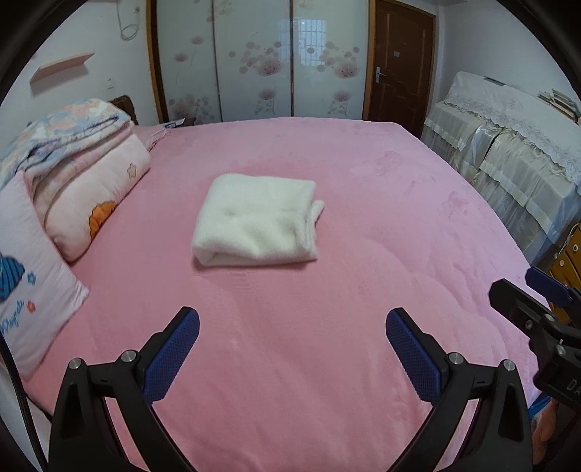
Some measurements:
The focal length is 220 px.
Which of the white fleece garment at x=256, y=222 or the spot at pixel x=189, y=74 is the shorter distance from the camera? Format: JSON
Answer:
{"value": "white fleece garment at x=256, y=222"}
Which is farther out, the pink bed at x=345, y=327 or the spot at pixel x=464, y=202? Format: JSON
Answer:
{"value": "spot at pixel x=464, y=202"}
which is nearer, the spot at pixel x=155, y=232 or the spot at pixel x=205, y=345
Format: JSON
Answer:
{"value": "spot at pixel x=205, y=345"}
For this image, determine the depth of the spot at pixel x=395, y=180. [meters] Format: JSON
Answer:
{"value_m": 0.721}
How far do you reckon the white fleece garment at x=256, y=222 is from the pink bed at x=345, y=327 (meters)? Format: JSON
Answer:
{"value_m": 0.297}
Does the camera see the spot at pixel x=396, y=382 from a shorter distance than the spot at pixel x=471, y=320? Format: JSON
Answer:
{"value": true}
